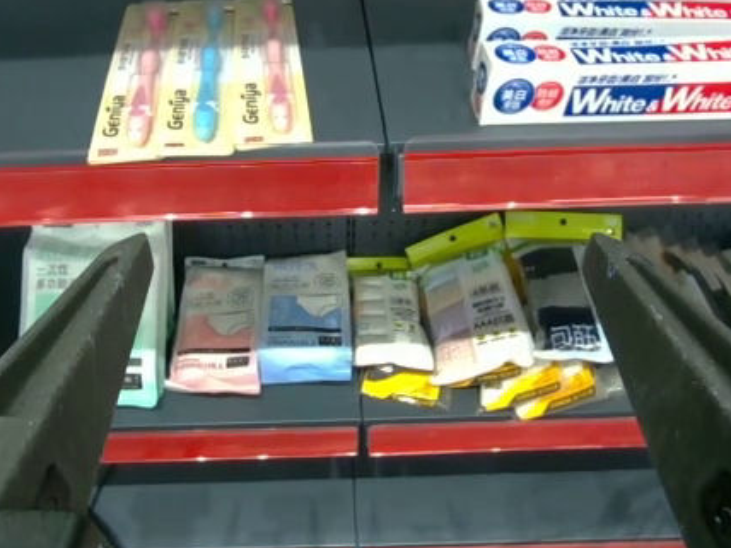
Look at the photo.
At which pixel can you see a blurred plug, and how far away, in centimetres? I'd need a view that shows the blurred plug, and this one doesn't.
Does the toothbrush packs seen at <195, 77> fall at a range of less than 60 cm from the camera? yes
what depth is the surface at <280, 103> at roughly 39.3 cm
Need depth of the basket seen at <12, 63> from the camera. I don't see any basket in this image.
